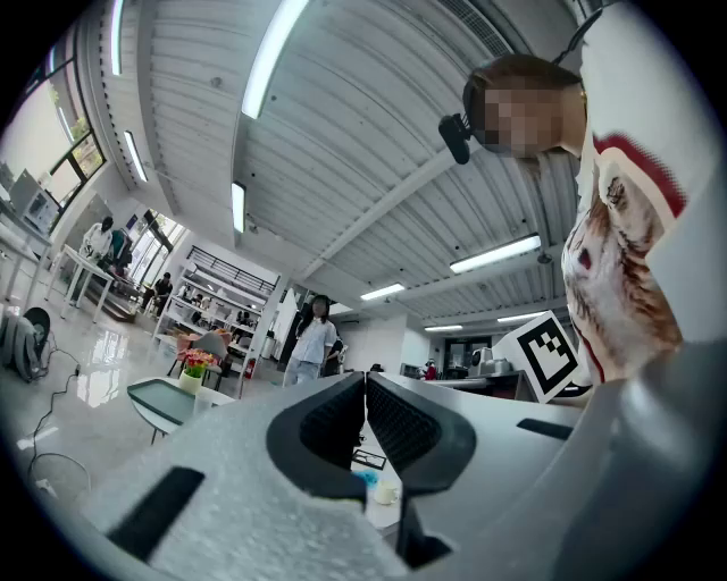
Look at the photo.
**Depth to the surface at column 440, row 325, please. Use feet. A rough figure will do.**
17ft from the camera.

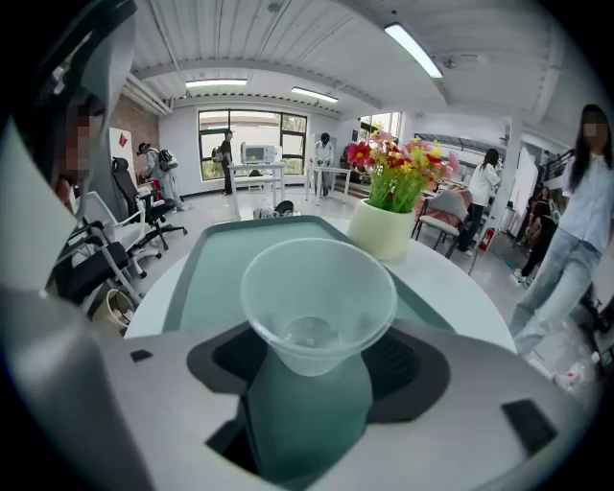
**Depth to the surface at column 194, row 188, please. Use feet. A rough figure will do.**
12ft from the camera.

